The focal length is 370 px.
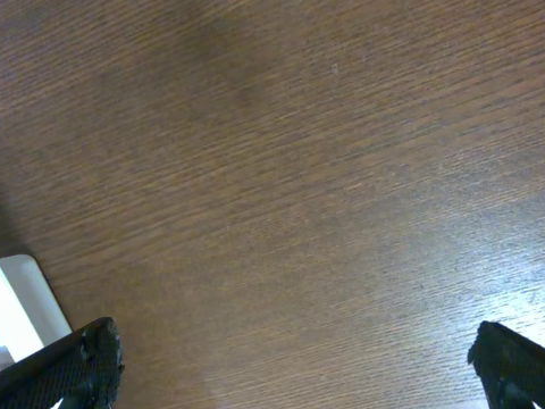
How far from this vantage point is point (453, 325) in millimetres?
209

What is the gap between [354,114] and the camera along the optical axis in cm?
19.3

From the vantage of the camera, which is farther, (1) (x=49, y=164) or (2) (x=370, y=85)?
(1) (x=49, y=164)

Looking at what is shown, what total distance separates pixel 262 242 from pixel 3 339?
13.6 centimetres

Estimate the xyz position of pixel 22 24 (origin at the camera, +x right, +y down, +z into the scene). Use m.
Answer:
(-0.138, -0.099, 0.210)

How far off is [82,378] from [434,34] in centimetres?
19.9

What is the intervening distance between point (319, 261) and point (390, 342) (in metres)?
0.066

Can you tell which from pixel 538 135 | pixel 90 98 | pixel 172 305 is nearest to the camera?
pixel 538 135

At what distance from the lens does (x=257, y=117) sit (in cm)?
20.1

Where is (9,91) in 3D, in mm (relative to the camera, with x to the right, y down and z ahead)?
(-151, -65, 220)

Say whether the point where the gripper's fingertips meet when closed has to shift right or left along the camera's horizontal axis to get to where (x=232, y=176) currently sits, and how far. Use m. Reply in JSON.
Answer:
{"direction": "left", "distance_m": 0.028}

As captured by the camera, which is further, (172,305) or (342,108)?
(172,305)

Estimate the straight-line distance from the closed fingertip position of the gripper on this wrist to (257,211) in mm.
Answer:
122

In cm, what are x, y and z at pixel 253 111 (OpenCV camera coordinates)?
(-1.0, -5.0, 20.1)

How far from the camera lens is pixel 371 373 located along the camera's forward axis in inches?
8.78

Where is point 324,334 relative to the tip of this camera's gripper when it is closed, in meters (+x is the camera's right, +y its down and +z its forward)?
(0.026, 0.044, 0.127)

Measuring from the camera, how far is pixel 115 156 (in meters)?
0.218

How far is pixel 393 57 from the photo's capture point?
0.605 ft

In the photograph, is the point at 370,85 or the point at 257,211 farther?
the point at 257,211

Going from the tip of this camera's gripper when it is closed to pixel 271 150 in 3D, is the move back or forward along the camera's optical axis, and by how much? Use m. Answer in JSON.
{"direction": "forward", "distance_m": 0.109}

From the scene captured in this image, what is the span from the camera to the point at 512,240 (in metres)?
0.194

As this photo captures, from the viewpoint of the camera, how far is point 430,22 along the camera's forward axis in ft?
0.584

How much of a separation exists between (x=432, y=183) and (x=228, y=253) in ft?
0.400

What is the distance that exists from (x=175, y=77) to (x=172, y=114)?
2.0 centimetres

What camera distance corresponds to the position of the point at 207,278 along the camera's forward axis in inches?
8.90

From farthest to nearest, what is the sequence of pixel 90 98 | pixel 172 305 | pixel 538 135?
pixel 172 305
pixel 90 98
pixel 538 135
